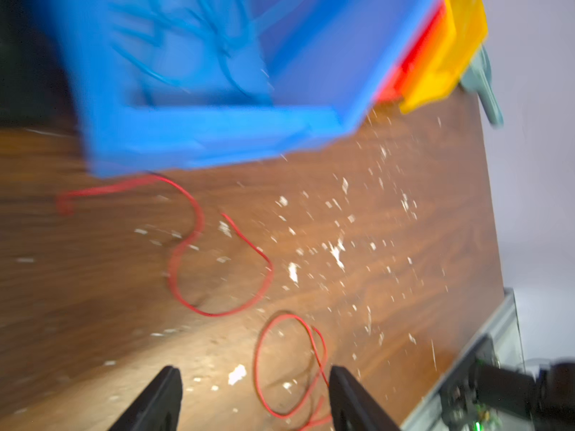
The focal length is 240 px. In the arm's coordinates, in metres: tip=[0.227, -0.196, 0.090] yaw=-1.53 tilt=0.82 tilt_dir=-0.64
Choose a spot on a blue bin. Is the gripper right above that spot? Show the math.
Blue bin: pixel (205, 83)
Where the gripper would land: (191, 334)
Gap right in the picture ≈ 0.002 m
Gap up in the picture ≈ 0.157 m
Picture right, in the arm's axes = (cos(yaw), sin(yaw)) = (cos(-1.53), sin(-1.53)) = (0.041, -0.999)
Picture up, in the arm's axes = (-sin(yaw), cos(yaw)) = (0.999, 0.041)
Move = gap right * picture right + gap up * picture up = 0.002 * (0.041, -0.999) + 0.157 * (0.999, 0.041) = (0.157, 0.004) m
Goal = tip + move = (0.227, -0.196) + (0.157, 0.004) = (0.384, -0.192) m
Distance to move = sqrt(0.157^2 + 0.004^2) = 0.157 m
Lined up (within 0.02 m)? 0.157 >= 0.02, so no
